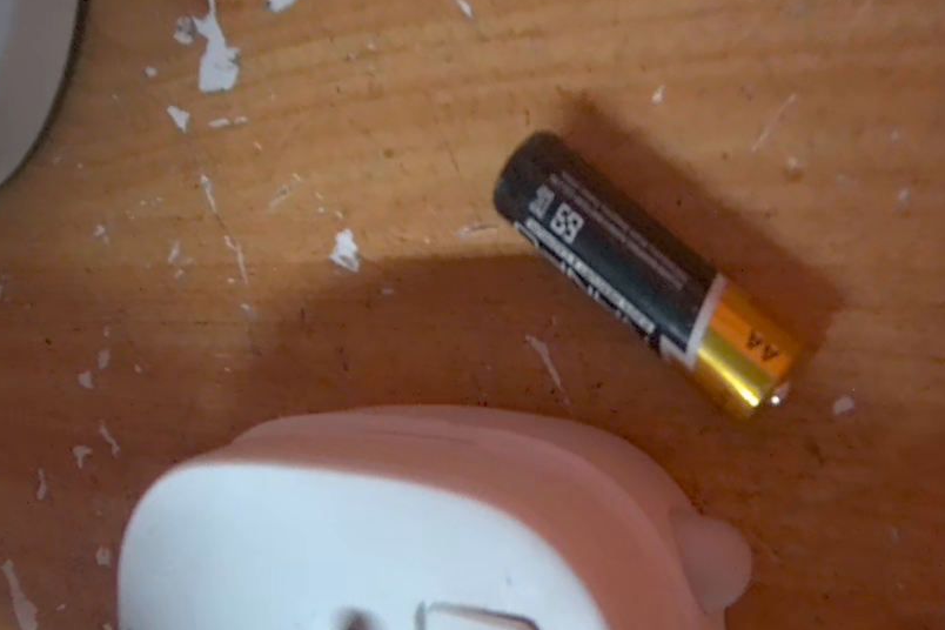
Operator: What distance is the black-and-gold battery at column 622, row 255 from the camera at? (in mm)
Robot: About 108 millimeters.
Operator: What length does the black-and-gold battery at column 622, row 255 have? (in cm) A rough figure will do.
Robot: 5 centimeters end to end.
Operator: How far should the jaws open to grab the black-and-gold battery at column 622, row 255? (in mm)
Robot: Probably around 13 millimeters.
